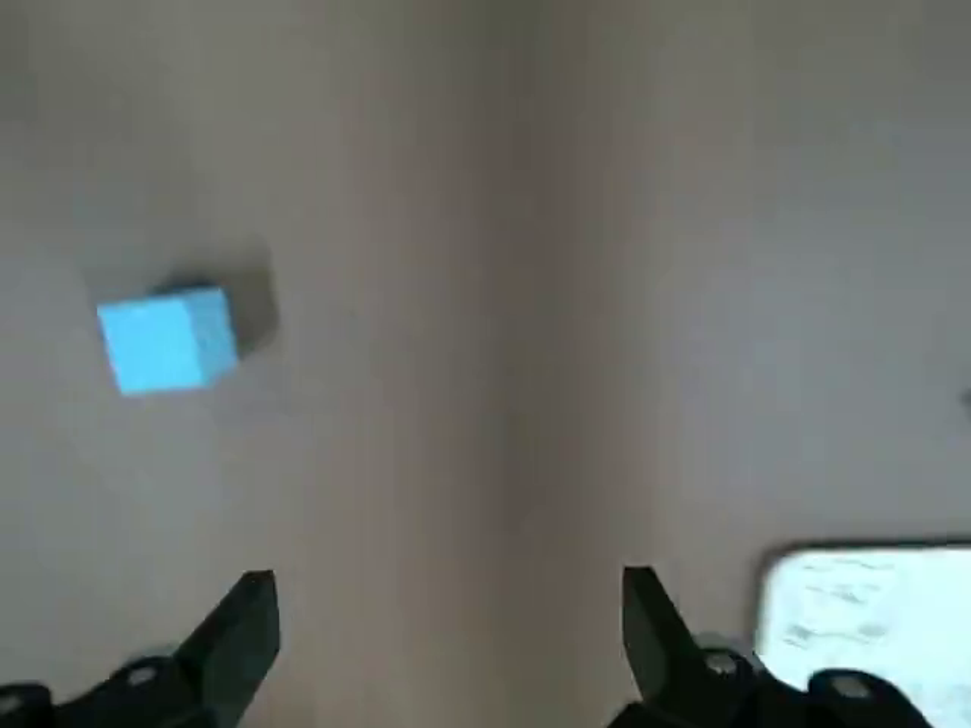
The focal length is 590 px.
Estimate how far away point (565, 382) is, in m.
0.44
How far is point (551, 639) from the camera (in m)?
0.50
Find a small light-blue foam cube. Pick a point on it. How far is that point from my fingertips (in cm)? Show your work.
Where the fingertips would meet: pixel (455, 572), depth ≈ 15.6 cm
Small light-blue foam cube: pixel (170, 342), depth ≈ 36.6 cm
Ahead = object depth - fingertip depth = 36.6 - 15.6 = 21.0 cm
Right of the fingertips ≈ -19.0 cm
Down from the fingertips ≈ -7.0 cm
Straight-line distance = √(ahead² + right² + down²) = √(21.0² + (-19.0)² + (-7.0)²) = 29.2 cm
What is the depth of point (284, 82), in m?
0.39
